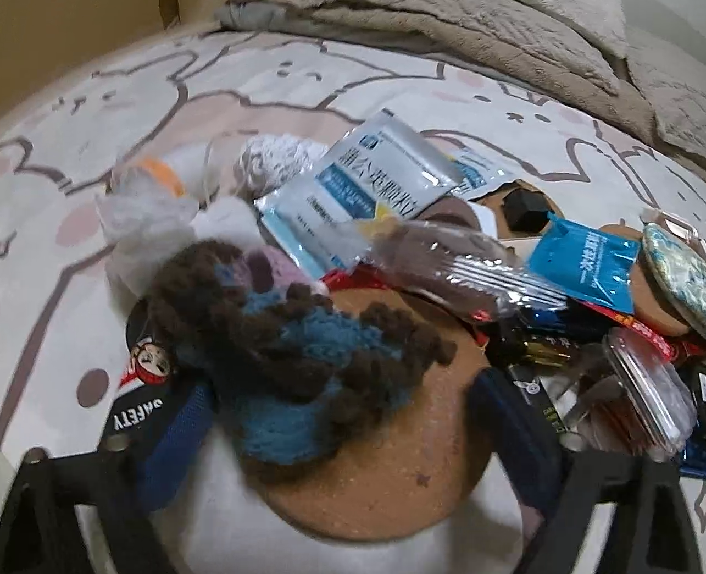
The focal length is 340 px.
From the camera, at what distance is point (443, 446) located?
0.10 m

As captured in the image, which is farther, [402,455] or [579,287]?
[579,287]

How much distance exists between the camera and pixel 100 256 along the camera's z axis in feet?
0.52

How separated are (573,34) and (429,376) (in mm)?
774

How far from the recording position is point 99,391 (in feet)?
0.37

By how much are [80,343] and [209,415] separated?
90 millimetres

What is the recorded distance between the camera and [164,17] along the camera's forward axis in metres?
0.58

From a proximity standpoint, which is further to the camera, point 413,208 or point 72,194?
point 72,194

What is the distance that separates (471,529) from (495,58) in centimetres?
64.8

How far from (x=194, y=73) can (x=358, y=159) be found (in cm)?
34.8

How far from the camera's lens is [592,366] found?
0.413ft

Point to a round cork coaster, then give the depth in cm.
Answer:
(389,458), 10.0 cm

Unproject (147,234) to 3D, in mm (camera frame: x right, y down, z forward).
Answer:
(-81, -21, 115)

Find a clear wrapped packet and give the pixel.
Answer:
(444, 264)

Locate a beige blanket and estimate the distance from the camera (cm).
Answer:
(454, 23), 44.8 cm

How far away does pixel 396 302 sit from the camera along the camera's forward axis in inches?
5.37

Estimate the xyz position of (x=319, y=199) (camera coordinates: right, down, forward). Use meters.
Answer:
(-0.018, -0.047, 0.176)

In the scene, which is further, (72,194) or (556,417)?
(72,194)

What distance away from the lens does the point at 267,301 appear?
0.09 meters

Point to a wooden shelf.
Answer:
(70,0)

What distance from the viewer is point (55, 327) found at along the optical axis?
4.93 inches

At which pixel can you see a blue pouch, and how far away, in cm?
(586, 264), 14.9 cm
